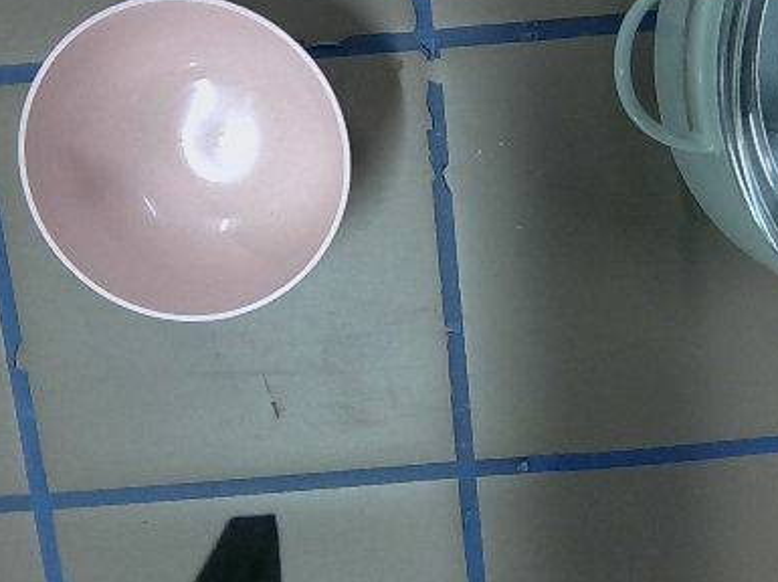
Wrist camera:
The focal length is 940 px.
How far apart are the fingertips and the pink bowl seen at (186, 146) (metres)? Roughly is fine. ~0.37 metres
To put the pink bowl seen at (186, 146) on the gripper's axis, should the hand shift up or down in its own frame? up
